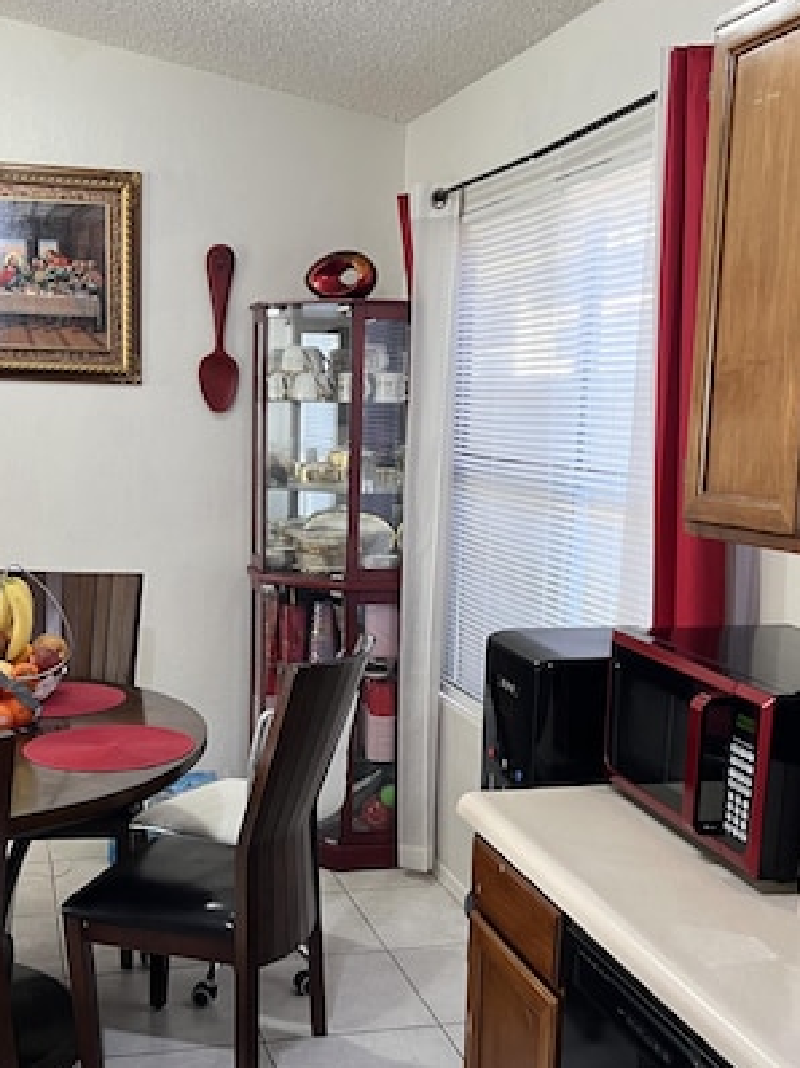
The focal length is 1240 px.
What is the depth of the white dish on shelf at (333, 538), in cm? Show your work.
Edges: (300, 539), (397, 536)
True size ~ 30.1 cm
Size in the image = sqrt((397 - 300)**2 + (539 - 536)**2) = 97 px
Distance = focal length * true size / size in the image = 1240 * 30.1 / 97 = 384.8 cm
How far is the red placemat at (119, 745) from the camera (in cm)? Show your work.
Edges: (22, 748), (195, 747)
True size ~ 35.6 cm
Size in the image = sqrt((195 - 22)**2 + (748 - 747)**2) = 173 px
Distance = focal length * true size / size in the image = 1240 * 35.6 / 173 = 255.2 cm
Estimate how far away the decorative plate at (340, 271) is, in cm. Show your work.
Edges: (304, 275), (377, 275)
True size ~ 22.6 cm
Size in the image = 377 - 304 = 73 px
Distance = focal length * true size / size in the image = 1240 * 22.6 / 73 = 383.9 cm
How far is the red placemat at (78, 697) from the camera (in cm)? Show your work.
Edges: (40, 702), (127, 700)
True size ~ 21.0 cm
Size in the image = sqrt((127 - 40)**2 + (702 - 700)**2) = 87 px
Distance = focal length * true size / size in the image = 1240 * 21.0 / 87 = 299.3 cm
